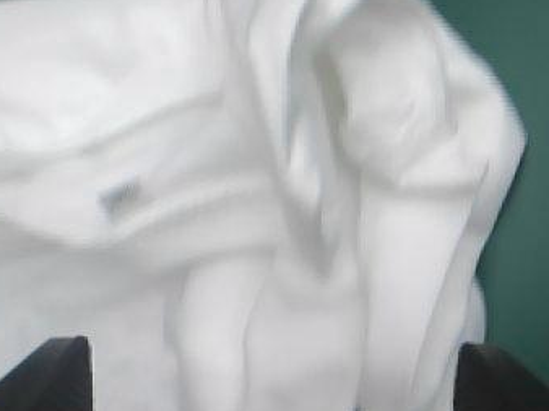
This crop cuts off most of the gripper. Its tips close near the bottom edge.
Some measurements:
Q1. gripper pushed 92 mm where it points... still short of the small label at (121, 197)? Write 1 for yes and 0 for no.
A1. 1

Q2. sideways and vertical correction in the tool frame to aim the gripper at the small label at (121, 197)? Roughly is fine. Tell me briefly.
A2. It's 55 mm to the left and 37 mm down.

